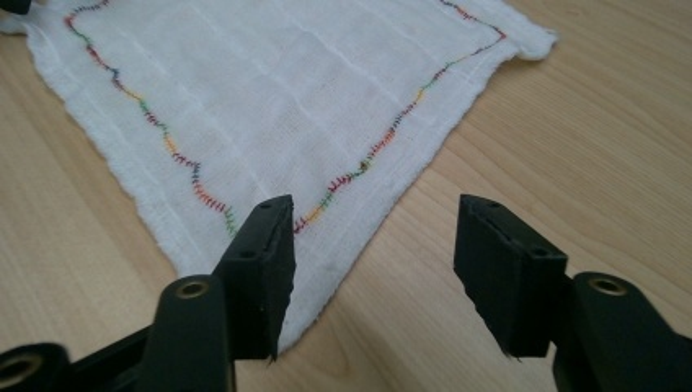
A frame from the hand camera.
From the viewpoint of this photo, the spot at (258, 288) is 7.0 centimetres away.
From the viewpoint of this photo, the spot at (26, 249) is 14.9 centimetres away.
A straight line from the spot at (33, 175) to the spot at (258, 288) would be 16.5 centimetres long.
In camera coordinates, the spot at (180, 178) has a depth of 17.1 centimetres.
